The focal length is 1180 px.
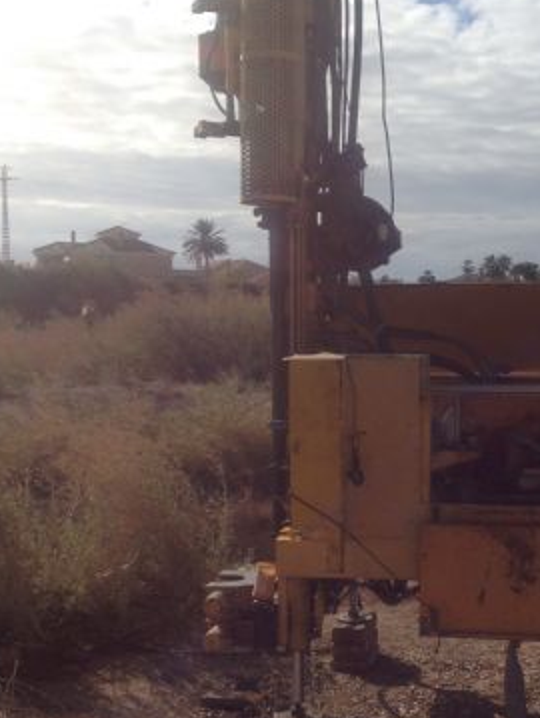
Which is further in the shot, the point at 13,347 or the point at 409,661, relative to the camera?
the point at 13,347

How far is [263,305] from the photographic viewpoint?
2028 centimetres

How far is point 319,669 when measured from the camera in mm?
6696

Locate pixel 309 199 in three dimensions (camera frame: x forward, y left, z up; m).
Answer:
(6.11, -0.20, 0.81)

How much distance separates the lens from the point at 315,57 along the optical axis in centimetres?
630

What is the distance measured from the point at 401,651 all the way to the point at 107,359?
12.8 metres

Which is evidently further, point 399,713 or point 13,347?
point 13,347

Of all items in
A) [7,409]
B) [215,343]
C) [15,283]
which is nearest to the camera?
[7,409]

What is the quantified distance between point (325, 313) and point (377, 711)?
211 cm

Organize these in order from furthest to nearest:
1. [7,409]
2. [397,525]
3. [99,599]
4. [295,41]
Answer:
[7,409], [99,599], [295,41], [397,525]

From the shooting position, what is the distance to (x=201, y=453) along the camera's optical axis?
11.1 m

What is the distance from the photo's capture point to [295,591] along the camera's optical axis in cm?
500

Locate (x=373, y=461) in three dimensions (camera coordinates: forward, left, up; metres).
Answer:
(4.79, -0.42, -0.41)

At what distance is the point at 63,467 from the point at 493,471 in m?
5.09

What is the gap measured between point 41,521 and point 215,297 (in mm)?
13651

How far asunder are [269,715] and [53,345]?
14922 millimetres

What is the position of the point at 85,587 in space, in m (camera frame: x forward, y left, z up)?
(6.97, 1.09, -1.34)

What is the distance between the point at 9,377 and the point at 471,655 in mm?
11929

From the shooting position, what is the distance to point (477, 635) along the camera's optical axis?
15.4 ft

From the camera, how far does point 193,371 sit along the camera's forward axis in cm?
1900

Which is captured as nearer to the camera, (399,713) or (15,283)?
(399,713)

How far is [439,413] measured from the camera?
497 cm

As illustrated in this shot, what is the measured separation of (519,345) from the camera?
6.59 metres
